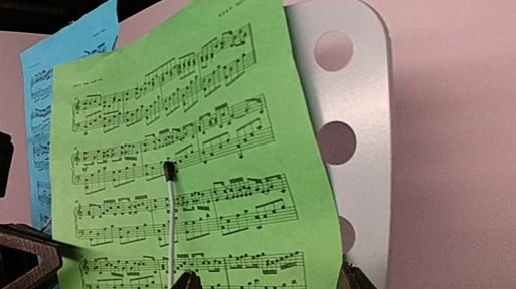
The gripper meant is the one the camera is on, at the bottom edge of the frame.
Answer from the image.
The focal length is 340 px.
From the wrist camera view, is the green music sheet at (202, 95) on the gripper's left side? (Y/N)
Y
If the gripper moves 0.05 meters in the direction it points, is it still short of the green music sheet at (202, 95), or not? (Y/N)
Y
